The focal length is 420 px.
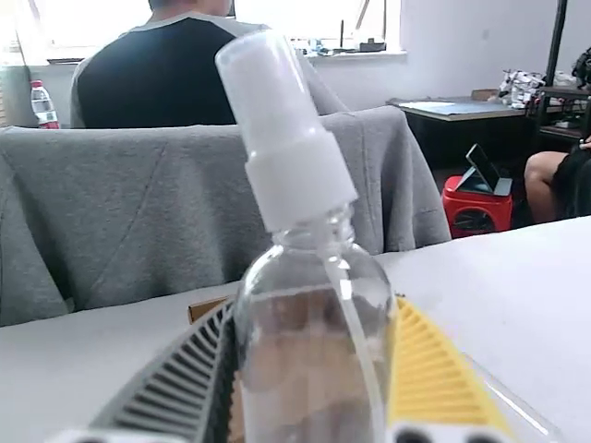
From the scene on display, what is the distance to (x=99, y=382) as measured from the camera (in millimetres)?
375

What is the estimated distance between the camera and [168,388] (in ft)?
0.28

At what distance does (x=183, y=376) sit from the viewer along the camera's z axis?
89 mm

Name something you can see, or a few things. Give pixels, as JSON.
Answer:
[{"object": "clear bottle", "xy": [305, 370]}]

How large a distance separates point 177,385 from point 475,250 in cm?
51.4

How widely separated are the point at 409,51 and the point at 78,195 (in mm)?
2436

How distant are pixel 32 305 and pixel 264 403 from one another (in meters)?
0.47

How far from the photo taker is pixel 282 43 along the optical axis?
9.7 centimetres

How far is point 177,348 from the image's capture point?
9.6 cm

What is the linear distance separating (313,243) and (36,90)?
1695mm

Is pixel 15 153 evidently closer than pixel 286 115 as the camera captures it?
No

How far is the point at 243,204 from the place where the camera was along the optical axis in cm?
49.7

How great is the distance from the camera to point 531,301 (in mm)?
427

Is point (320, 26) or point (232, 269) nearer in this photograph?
point (232, 269)

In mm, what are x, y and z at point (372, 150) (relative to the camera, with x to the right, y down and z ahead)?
(90, -87, 501)

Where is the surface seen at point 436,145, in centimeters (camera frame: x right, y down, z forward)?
(71.7, -40.3, 215.7)

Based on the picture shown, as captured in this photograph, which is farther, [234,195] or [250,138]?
[234,195]

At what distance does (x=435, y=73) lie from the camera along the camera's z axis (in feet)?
8.35
